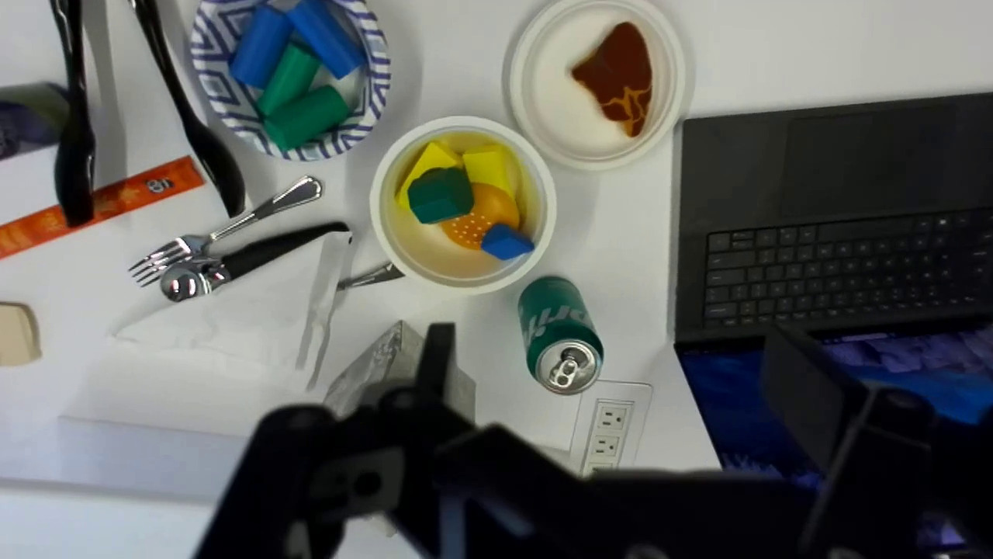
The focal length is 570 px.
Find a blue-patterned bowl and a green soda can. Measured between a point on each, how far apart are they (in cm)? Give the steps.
Blue-patterned bowl: at (377, 86), depth ≈ 45.3 cm
Green soda can: at (552, 310), depth ≈ 51.0 cm
Gap in the image plane ≈ 23.2 cm
Depth gap = 51.0 − 45.3 = 5.7 cm
Straight-line distance = √(gap in the image plane² + depth gap²) = √(23.2² + 5.7²) = 23.9 cm
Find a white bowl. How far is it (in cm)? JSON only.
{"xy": [386, 234], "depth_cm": 48.6}
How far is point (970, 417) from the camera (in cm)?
48.5
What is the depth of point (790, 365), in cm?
14.3
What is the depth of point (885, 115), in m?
0.521
